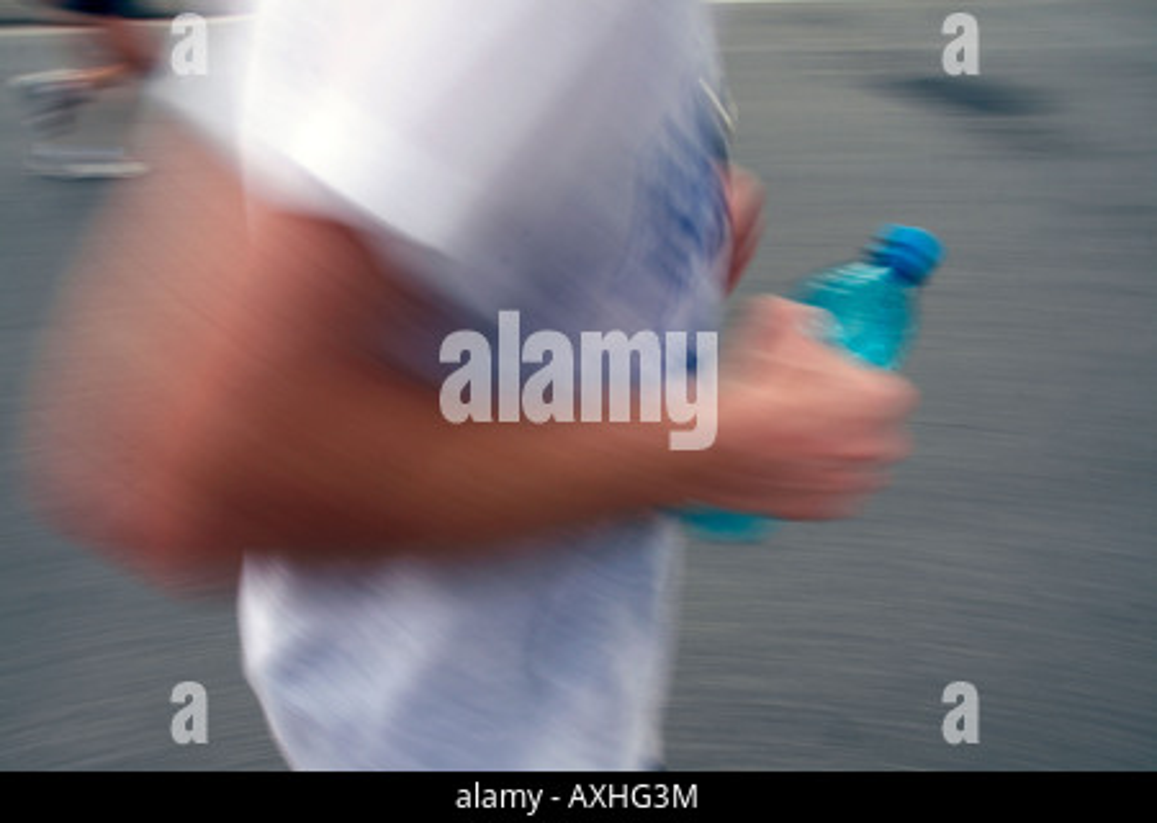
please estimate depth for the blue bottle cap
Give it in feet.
About 5.3ft

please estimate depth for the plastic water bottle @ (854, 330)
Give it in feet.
About 5.5ft

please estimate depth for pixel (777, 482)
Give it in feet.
About 4.0ft

